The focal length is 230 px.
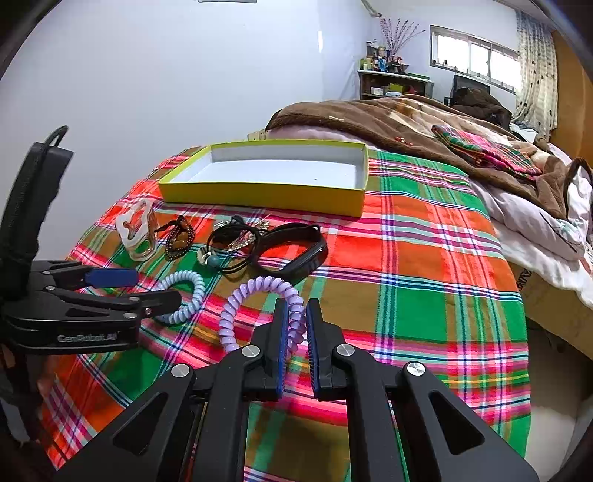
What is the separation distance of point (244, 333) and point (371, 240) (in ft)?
0.452

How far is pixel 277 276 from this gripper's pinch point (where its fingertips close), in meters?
0.046

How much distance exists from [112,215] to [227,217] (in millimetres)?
237

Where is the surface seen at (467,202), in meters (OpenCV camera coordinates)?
(0.236, -0.063, 0.242)

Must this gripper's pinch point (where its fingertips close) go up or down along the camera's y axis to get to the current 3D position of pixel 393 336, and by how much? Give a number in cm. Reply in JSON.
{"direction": "down", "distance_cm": 2.3}

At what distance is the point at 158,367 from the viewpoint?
0.127 metres

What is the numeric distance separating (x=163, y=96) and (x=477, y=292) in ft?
3.826

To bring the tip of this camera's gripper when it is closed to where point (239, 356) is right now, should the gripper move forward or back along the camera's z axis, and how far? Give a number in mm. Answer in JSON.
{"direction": "back", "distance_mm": 60}

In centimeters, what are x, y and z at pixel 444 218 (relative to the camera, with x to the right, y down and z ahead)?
(17.0, -3.4, 21.9)

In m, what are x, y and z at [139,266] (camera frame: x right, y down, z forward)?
(-0.167, 0.019, 0.205)

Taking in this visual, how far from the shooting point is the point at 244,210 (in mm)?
255

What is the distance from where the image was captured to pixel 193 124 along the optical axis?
2.973 ft

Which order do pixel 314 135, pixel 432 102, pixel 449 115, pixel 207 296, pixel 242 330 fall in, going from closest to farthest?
pixel 242 330 → pixel 207 296 → pixel 314 135 → pixel 449 115 → pixel 432 102

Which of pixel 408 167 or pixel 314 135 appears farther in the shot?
pixel 314 135

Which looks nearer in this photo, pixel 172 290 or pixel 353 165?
pixel 172 290

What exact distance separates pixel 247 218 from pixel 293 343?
0.531ft

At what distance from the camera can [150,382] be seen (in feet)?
0.388

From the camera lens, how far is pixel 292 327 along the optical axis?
0.399ft

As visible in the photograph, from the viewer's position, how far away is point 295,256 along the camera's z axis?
0.199m

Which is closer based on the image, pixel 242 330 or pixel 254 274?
pixel 242 330

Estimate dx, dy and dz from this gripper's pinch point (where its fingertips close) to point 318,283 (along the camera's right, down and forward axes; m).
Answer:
(0.017, -0.009, 0.047)

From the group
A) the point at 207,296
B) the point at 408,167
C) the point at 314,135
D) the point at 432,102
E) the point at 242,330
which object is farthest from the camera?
the point at 432,102

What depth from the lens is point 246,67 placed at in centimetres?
94.0

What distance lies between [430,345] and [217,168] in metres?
0.385

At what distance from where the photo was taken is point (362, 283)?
171 mm

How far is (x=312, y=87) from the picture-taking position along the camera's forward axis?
1.395 m

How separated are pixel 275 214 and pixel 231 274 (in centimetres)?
8.9
